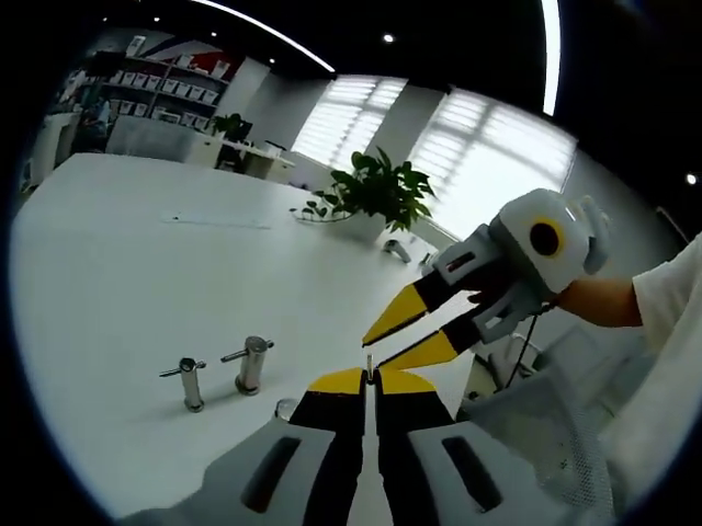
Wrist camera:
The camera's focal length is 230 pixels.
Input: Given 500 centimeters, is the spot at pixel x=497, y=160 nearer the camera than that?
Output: Yes
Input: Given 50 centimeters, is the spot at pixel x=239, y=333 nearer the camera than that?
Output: Yes
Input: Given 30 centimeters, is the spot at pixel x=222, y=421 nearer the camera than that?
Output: Yes
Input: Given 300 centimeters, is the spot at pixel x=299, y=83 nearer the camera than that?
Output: No
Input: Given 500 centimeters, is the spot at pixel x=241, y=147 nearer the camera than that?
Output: Yes
